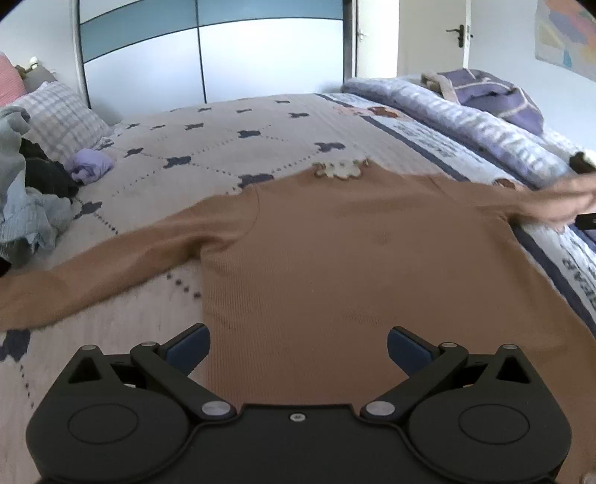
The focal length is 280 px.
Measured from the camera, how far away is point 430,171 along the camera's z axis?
43.8 centimetres

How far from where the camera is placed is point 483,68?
1231mm

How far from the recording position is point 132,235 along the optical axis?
286 millimetres

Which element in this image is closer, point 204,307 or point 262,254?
point 204,307

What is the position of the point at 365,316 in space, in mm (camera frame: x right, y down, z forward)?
(50, 43, 211)

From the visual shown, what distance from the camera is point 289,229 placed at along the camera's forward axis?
11.65 inches

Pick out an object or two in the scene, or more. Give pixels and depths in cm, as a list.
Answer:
- bed (230,149): 54.0 cm
- brown sweater (354,261): 26.1 cm
- wardrobe (224,56): 126.5 cm

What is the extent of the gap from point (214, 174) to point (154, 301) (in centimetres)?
27.9

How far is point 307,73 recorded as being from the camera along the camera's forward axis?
4.711 feet

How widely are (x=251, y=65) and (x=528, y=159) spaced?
1530 mm

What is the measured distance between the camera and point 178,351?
10.0cm

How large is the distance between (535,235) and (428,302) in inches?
9.97

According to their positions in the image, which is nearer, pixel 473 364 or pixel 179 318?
pixel 473 364

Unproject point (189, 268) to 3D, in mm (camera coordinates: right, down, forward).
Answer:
(-110, 6, 261)

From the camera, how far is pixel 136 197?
1.305 ft

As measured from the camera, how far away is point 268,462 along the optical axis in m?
0.044

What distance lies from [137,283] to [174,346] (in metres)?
0.182
